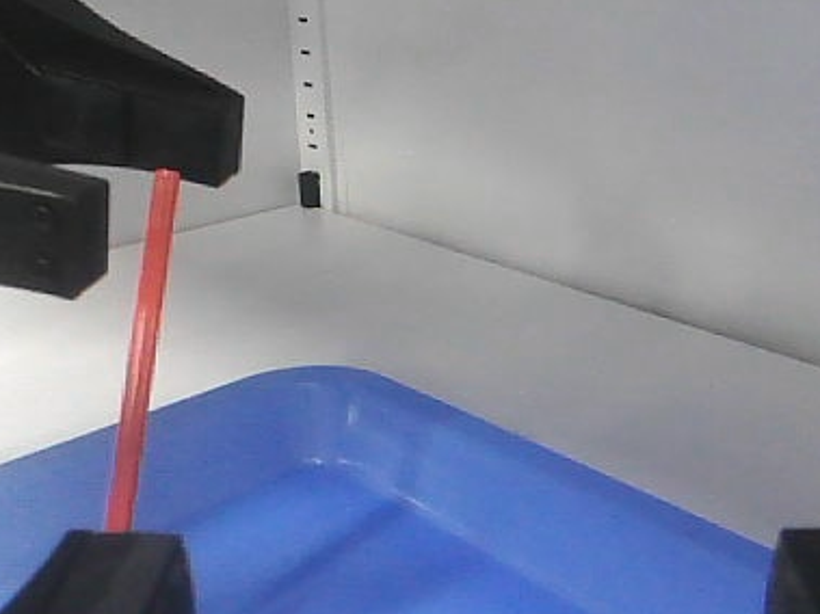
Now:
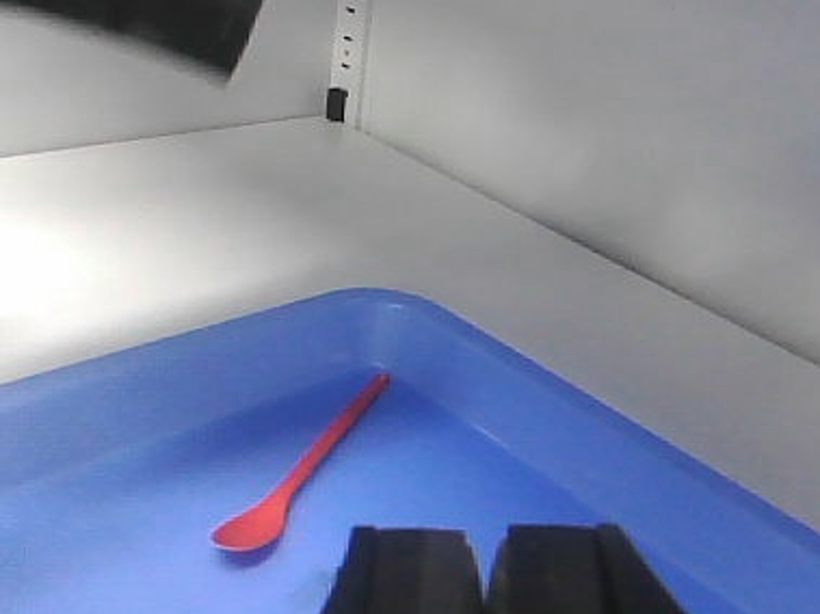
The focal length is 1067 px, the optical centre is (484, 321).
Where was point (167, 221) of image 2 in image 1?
[102, 335]
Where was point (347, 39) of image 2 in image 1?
[310, 117]
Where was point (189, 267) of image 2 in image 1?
[117, 380]
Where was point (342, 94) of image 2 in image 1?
[314, 176]
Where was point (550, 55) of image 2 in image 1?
[518, 85]
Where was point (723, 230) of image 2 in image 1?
[746, 247]
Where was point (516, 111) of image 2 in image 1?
[494, 157]
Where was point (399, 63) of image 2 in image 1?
[366, 132]
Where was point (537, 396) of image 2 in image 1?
[508, 471]
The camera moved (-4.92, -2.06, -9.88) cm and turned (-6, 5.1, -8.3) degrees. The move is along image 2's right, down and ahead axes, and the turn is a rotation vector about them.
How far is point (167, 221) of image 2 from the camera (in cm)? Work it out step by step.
In image 1: (102, 335)
Lens distortion: small
Corrected for the turn = (102, 335) rotated by (6, -5.1, 8.3) degrees = (-1, 157)
Disparity in x = -1 - 167 = -168 px
Pixels from centre = -1 - 484 = -485 px
Depth = (focal length * move right - pixels from centre * move ahead) / disparity = (1067 * (-4.92) - (-485) * (-9.88)) / (-168) = (-5249.64 - 4791.8) / (-168) = -10041.44 / (-168) = 59.8 cm
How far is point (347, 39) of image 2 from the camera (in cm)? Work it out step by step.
In image 1: (310, 117)
Lens distortion: small
Corrected for the turn = (310, 117) rotated by (6, -5.1, 8.3) degrees = (246, -38)
Disparity in x = 246 - 347 = -101 px
Pixels from centre = 246 - 484 = -238 px
Depth = (focal length * move right - pixels from centre * move ahead) / disparity = (1067 * (-4.92) - (-238) * (-9.88)) / (-101) = (-5249.64 - 2351.44) / (-101) = -7601.08 / (-101) = 75.3 cm
